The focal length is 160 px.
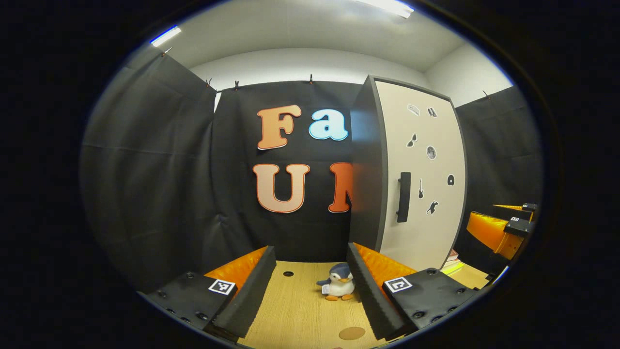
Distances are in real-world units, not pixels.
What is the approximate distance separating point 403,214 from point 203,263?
100.6 cm

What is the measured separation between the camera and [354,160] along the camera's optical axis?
728 millimetres

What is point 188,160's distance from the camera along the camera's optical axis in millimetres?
653

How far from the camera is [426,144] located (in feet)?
1.202

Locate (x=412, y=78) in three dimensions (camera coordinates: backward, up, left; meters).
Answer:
(-1.089, 1.247, -1.171)

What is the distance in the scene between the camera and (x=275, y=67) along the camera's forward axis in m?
0.946

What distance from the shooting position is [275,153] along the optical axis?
0.909 m

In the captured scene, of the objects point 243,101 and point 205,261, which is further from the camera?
point 243,101

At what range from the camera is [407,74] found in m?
1.082

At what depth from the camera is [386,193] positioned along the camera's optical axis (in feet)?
1.257

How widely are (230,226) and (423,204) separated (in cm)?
101.0

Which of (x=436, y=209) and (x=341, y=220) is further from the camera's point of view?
(x=341, y=220)

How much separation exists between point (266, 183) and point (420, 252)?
0.867 m

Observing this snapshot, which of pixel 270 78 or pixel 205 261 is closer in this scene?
pixel 205 261

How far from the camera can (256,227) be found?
90.4cm

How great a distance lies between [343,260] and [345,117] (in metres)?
1.070

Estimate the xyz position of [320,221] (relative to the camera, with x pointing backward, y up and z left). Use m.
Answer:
(-0.877, -0.303, -0.073)

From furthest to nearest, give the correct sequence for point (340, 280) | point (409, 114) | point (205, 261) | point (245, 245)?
point (245, 245)
point (205, 261)
point (340, 280)
point (409, 114)

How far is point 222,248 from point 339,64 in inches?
73.04

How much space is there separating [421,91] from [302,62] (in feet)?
3.489

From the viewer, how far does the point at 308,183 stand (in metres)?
0.887

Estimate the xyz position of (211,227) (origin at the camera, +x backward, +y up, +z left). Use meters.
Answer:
(-0.743, -0.343, 0.578)

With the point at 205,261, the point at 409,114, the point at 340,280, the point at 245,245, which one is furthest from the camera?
the point at 245,245
